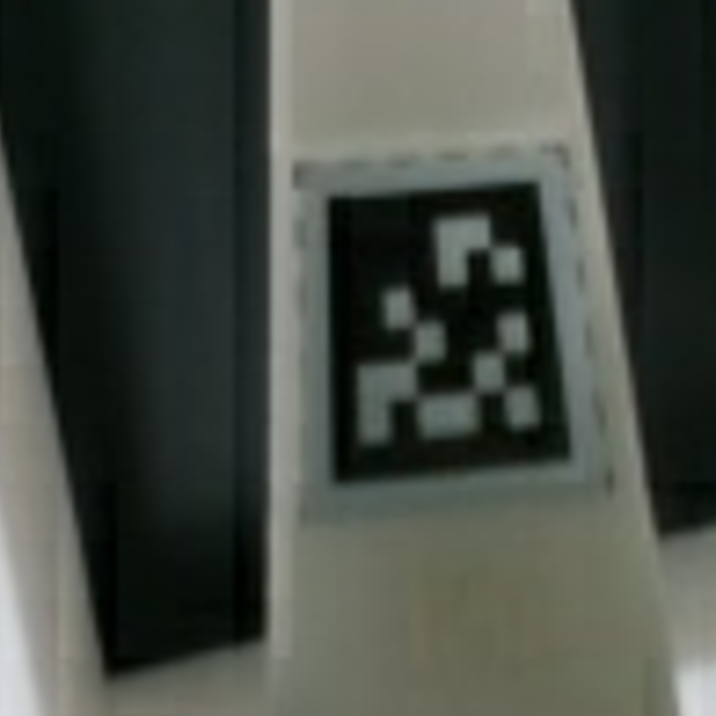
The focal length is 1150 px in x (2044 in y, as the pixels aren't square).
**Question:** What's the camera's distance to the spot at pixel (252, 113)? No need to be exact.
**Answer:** Somewhere near 0.22 m.

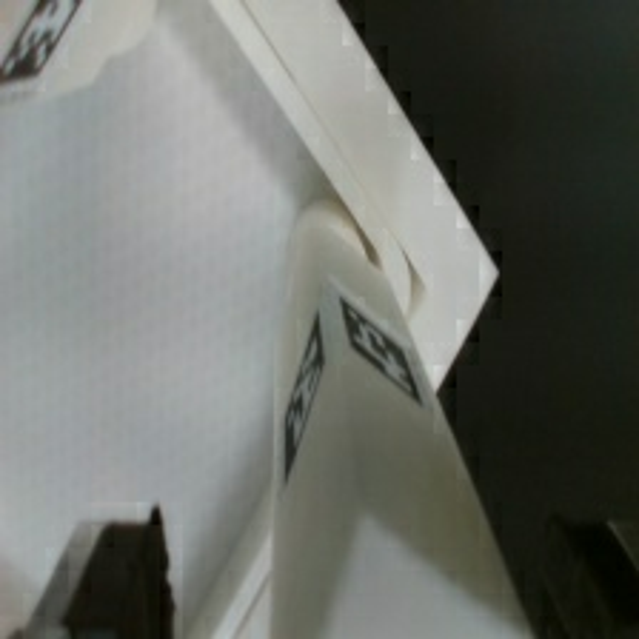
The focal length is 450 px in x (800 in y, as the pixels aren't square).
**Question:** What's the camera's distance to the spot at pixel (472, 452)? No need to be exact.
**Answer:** Somewhere near 0.22 m.

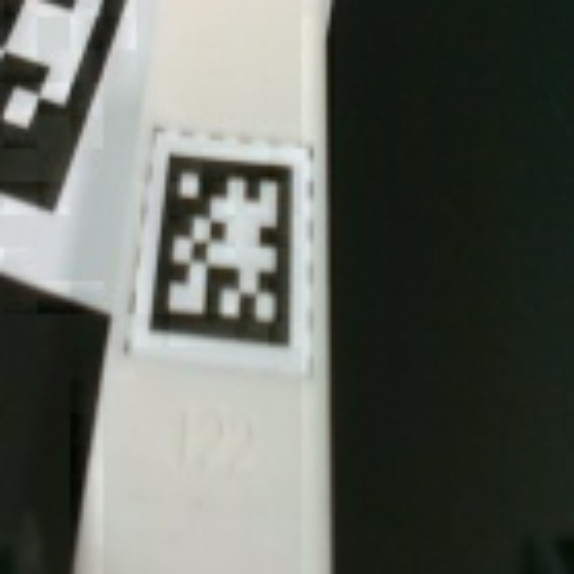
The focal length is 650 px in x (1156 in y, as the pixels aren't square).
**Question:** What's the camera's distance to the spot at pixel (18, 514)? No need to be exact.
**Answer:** Somewhere near 0.11 m.

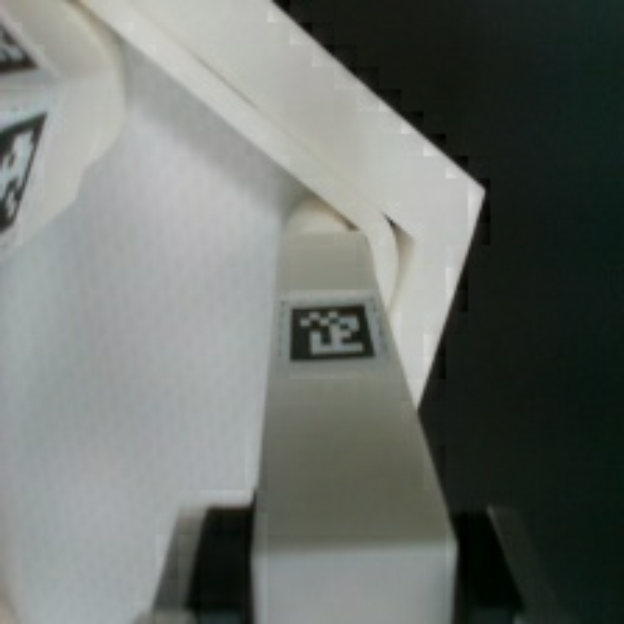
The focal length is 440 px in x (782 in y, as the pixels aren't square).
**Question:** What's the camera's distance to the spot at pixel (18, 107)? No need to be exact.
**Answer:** Somewhere near 0.11 m.

